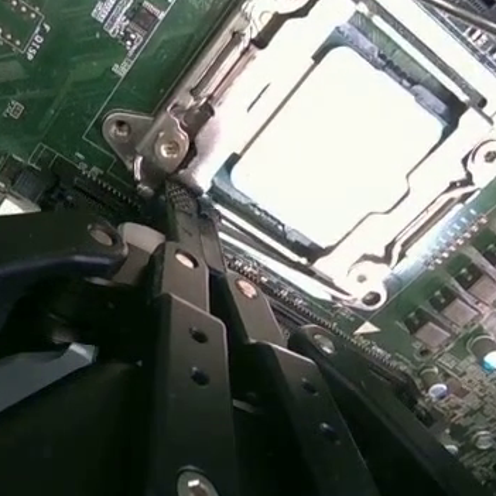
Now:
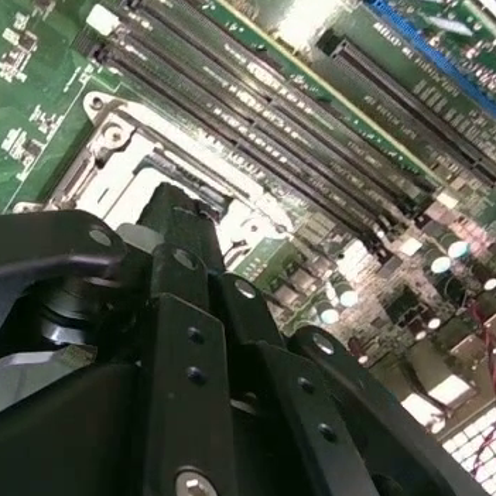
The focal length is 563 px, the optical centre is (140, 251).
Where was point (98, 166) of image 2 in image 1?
[255, 45]
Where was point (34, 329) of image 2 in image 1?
on the gripper
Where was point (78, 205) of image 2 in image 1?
[215, 115]
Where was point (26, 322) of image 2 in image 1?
on the gripper
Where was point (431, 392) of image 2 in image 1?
out of view
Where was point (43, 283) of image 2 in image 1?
on the gripper
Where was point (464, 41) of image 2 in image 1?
out of view
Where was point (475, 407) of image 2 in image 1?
out of view
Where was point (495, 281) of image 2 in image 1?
out of view
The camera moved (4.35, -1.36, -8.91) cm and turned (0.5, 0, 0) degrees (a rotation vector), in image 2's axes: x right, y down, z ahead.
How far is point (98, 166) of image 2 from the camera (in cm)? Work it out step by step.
In image 1: (255, 45)
Lens distortion: small
With the camera's turn undone = (255, 45) rotated by (-0.5, 0, 0) degrees = (255, 51)
Shift in x = 255 - 98 = 157 px
Pixels from centre = 255 - 140 = 115 px
Depth = (focal length * move right - pixels from centre * move ahead) / shift = (563 * 4.35 - 115 * (-8.91)) / 157 = (2449.05 - (-1024.65)) / 157 = 3473.7 / 157 = 22.1 cm
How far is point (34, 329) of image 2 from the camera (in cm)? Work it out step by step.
In image 1: it moves with the camera, so can't triangulate
Estimated depth ≈ 10.7 cm
